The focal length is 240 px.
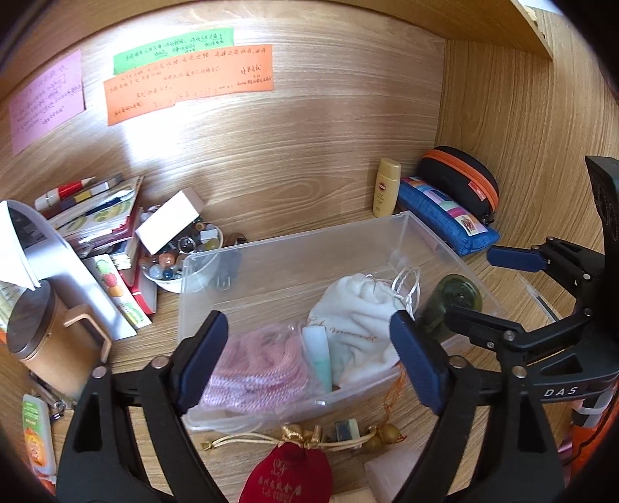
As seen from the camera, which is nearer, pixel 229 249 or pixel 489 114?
pixel 229 249

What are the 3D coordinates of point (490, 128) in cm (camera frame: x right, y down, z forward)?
(29.7, -19.9, 26.6)

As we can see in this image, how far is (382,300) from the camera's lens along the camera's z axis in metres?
0.16

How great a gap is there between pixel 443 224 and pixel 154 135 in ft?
1.29

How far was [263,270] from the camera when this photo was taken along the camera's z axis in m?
0.25

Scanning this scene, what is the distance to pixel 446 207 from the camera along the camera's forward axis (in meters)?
0.31

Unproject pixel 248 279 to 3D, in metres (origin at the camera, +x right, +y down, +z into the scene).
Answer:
(-0.068, 0.033, 0.259)

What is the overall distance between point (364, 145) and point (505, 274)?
31.4cm

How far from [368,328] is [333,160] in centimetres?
26.7

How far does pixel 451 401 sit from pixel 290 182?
12.74 inches

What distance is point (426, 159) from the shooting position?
1.180ft

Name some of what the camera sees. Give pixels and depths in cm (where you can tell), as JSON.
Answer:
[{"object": "white drawstring bag", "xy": [358, 321], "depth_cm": 15.9}, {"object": "red pouch", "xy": [288, 478]}, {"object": "green note", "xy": [174, 50]}, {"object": "orange note", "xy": [190, 83], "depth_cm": 19.6}, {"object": "pink note", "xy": [47, 101]}]

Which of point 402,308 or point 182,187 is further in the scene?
point 182,187

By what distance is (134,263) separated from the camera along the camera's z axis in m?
0.21

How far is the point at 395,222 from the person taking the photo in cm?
27.0

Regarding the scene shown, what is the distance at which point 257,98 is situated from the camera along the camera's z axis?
0.24m

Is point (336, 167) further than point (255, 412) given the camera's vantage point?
Yes

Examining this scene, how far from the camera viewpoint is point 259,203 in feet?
1.08
